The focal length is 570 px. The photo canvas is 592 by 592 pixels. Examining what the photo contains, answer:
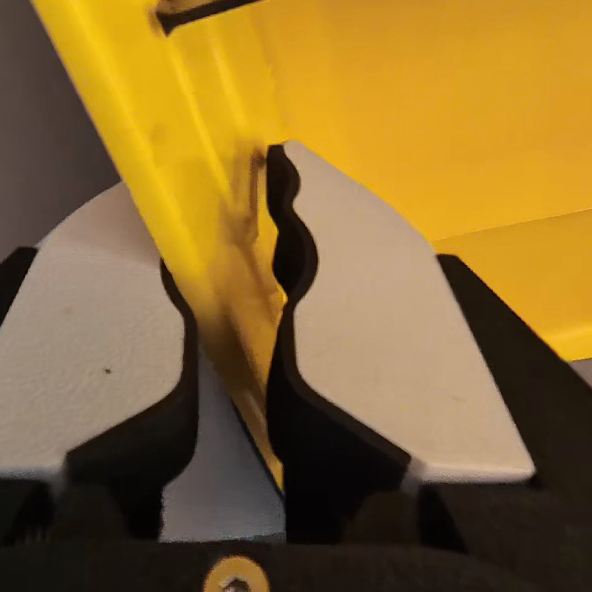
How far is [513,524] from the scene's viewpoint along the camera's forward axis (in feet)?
0.218

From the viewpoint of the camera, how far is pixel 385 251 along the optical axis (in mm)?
97

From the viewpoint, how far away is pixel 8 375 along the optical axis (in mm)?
73

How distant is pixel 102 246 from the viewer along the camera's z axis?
0.303ft

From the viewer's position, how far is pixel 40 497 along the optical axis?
0.064 metres

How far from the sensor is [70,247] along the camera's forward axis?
0.092m

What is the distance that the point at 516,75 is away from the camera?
0.571 ft

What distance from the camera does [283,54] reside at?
16.3 centimetres

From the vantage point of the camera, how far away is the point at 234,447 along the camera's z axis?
1.055 ft
